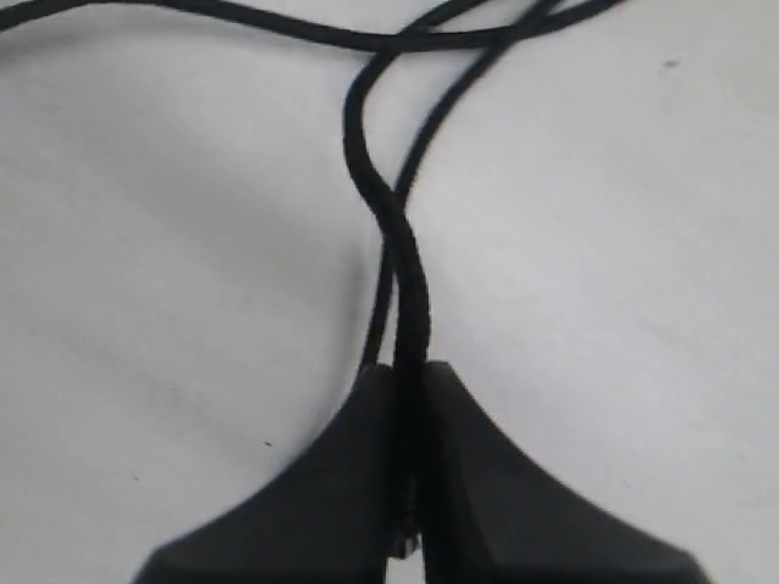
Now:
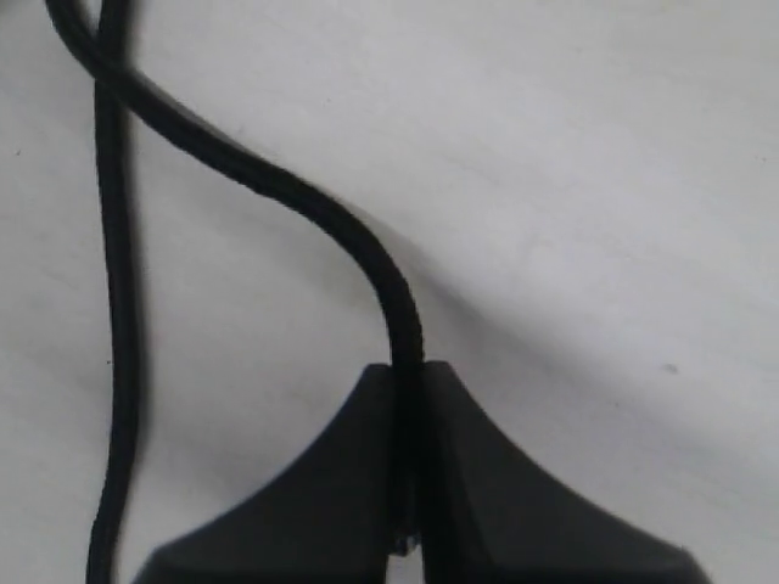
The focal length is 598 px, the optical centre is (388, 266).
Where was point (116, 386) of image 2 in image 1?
hidden
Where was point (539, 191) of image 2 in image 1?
[700, 350]
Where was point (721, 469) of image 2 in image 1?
[765, 521]
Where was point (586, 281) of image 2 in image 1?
[715, 406]
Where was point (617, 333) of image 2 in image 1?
[726, 439]
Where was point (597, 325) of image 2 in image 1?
[716, 433]
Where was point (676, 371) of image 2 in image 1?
[752, 463]
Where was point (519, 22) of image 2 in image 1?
[706, 251]
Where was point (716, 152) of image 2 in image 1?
out of view
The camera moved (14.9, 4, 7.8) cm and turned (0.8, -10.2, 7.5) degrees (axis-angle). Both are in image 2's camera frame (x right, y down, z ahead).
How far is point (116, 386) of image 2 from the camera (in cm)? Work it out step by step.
Match in image 1: hidden, so can't triangulate
Depth by eye ~ 17.0 cm
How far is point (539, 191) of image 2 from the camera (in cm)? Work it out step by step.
Match in image 1: (700, 350)
Lens distortion: small
With the camera's turn undone = (700, 350) rotated by (-0.8, 10.2, -7.5) degrees = (862, 315)
Parallax in x = 862 - 539 = 323 px
Pixels from centre = 862 - 388 = 474 px
Depth = (focal length * move right - pixels from centre * move ahead) / parallax = (598 * 14.9 - 474 * 7.8) / 323 = (8910.2 - 3697.2) / 323 = 5213 / 323 = 16.1 cm
